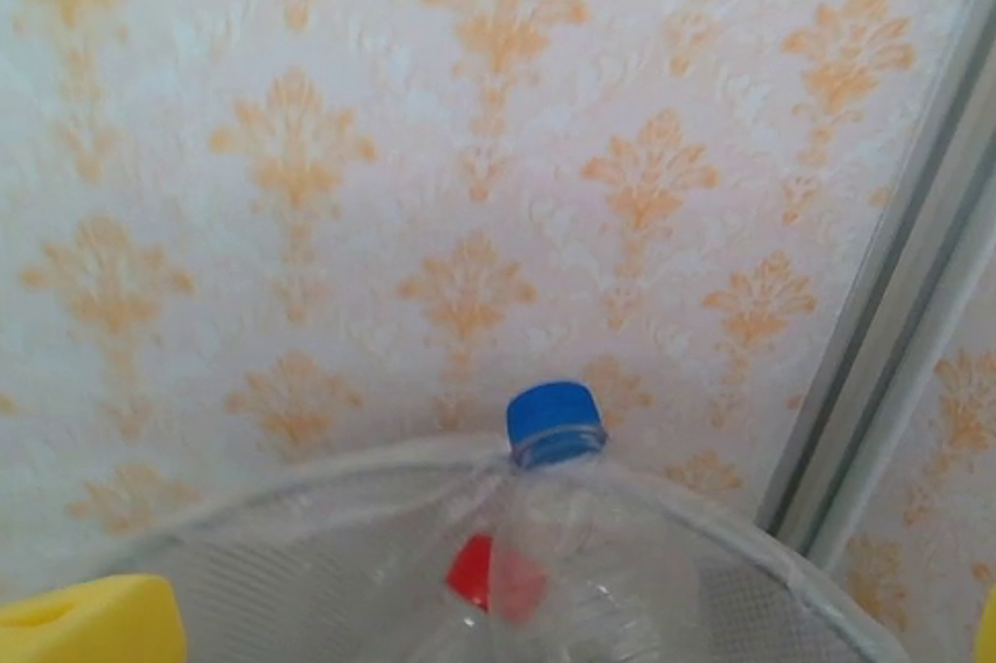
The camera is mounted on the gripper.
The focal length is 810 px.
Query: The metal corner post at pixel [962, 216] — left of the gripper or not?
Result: No.
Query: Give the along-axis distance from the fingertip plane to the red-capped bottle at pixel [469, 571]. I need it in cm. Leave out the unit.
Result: 13.9
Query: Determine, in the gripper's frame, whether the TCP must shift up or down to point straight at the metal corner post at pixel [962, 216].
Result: down
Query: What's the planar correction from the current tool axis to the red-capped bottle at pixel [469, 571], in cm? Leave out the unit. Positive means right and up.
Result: [-3.8, -12.7]
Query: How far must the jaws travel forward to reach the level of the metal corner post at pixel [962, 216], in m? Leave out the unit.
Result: 0.265
